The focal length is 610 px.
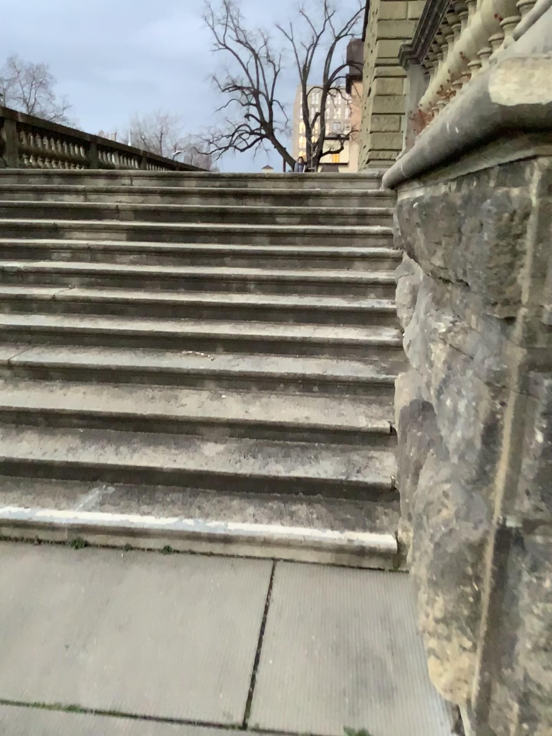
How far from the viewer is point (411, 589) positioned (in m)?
2.20

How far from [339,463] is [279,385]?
70cm

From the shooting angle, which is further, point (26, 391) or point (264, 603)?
point (26, 391)

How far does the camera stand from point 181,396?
3422mm

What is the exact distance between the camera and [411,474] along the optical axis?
2373 millimetres

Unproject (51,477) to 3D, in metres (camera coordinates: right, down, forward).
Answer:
(-1.08, 0.57, 2.95)

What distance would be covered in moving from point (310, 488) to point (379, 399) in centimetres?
72

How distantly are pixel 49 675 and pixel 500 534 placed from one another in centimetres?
148

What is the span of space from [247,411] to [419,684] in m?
1.67

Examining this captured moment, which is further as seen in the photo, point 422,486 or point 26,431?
point 26,431

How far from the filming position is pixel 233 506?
2812 millimetres

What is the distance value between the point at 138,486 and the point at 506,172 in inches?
84.7

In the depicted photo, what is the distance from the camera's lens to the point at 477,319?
1.62 meters

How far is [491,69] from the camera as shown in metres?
1.27

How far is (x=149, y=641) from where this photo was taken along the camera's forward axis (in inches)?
83.9

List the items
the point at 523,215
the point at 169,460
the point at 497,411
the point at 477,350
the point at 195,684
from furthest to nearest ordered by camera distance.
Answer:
the point at 169,460 > the point at 195,684 > the point at 477,350 > the point at 497,411 > the point at 523,215

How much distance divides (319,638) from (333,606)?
19 centimetres

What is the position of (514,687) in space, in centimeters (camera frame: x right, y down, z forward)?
(61, 83, 155)

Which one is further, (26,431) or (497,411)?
(26,431)

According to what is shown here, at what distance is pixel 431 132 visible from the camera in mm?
1864

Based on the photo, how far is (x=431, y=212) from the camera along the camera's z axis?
221 centimetres

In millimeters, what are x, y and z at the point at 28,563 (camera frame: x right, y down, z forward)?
(-1040, 861, 2570)

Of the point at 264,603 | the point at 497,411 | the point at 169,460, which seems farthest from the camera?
the point at 169,460
